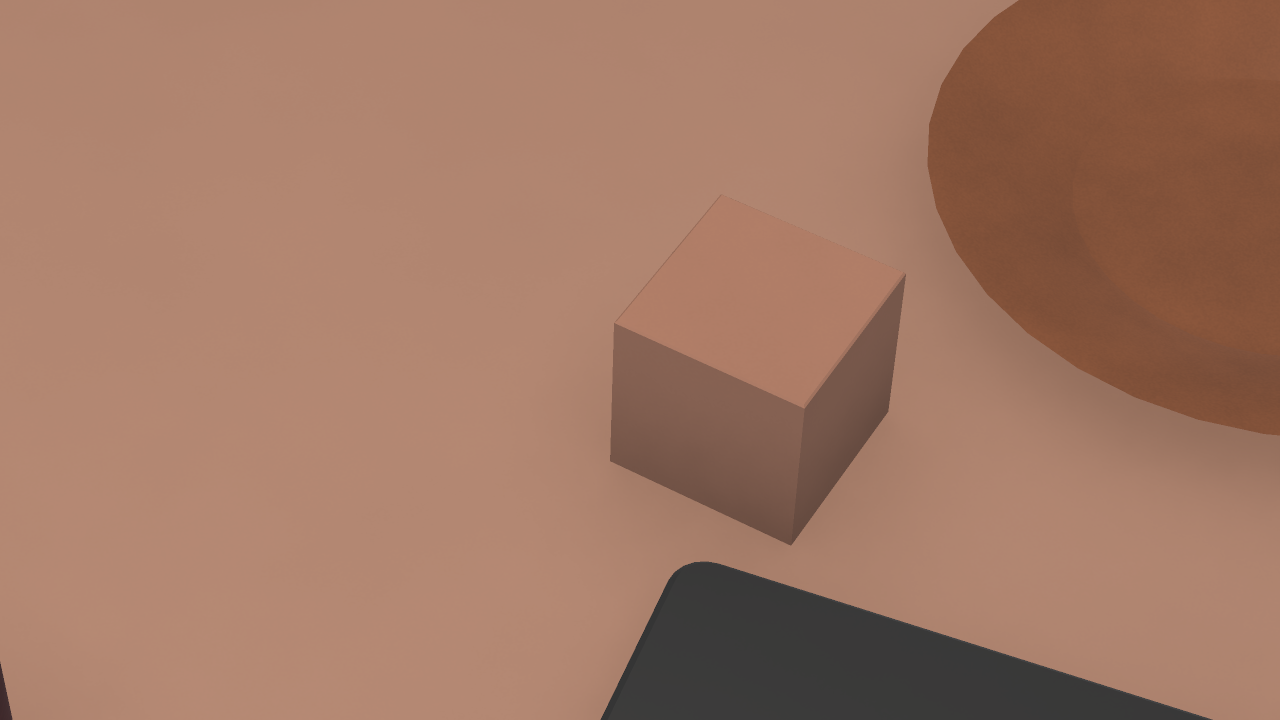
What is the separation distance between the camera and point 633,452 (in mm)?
741

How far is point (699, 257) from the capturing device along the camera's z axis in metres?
0.726

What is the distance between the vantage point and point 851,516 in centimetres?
73.9

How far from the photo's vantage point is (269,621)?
0.713 meters

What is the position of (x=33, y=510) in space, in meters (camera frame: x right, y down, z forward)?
(-0.146, 0.036, 0.734)

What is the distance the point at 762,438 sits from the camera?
0.711 m

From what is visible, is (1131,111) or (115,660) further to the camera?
(1131,111)

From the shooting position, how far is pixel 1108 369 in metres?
0.751

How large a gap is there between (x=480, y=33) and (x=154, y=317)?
0.137 m

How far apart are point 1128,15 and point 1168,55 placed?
0.052ft

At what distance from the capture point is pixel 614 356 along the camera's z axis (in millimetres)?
720

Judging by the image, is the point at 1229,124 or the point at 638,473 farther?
the point at 1229,124

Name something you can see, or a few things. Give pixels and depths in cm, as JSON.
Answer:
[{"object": "block", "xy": [754, 367], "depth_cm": 70.3}]

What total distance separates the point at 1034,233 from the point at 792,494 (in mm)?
118

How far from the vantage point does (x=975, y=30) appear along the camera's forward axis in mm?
861

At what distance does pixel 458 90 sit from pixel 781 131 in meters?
0.090

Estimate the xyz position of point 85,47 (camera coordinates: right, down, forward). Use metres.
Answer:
(-0.154, -0.087, 0.847)

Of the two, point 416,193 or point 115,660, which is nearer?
point 115,660
